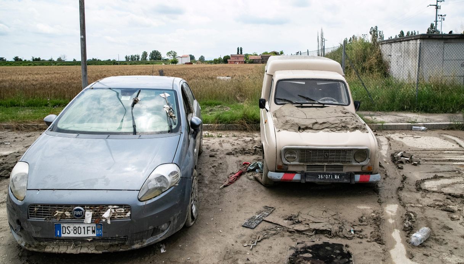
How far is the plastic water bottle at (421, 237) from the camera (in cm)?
422.3
